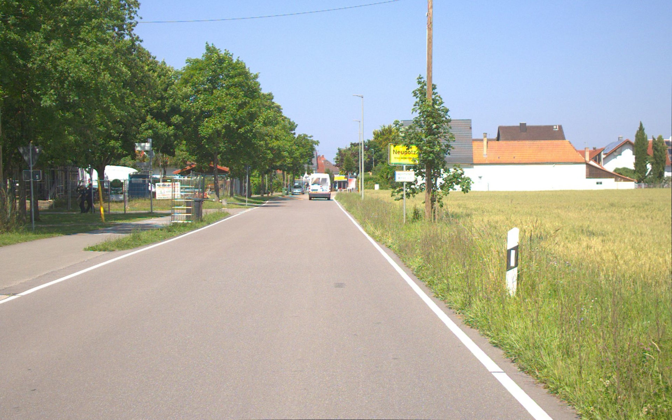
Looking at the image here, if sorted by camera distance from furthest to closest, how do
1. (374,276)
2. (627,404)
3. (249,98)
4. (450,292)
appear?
(249,98)
(374,276)
(450,292)
(627,404)

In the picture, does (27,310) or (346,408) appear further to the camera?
(27,310)

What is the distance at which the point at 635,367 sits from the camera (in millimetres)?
8645

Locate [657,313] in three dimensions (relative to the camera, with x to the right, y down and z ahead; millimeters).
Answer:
(3145, 1039, 11648)

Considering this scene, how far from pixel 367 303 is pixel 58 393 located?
749 cm

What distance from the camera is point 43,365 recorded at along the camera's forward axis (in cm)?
1029

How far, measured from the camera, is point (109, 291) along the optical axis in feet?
57.1

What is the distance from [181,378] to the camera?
9.58 m

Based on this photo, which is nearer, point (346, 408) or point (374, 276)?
point (346, 408)

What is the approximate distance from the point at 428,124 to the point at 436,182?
6.09ft

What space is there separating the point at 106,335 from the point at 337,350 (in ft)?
8.63

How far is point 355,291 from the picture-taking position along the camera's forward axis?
1758cm

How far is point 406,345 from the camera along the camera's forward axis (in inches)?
455

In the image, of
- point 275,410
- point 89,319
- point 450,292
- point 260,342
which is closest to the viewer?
point 275,410

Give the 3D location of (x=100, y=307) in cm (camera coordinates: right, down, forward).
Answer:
(-296, 129, 1521)

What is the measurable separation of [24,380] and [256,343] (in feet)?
9.18

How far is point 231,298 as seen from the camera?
16.5m

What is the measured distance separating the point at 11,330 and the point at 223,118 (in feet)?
215

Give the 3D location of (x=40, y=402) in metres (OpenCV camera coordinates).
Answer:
(-2.08, 1.38, 8.49)

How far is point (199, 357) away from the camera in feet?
35.5

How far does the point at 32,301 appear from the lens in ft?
52.7

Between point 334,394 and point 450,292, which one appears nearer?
point 334,394

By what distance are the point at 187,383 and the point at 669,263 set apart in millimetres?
8215
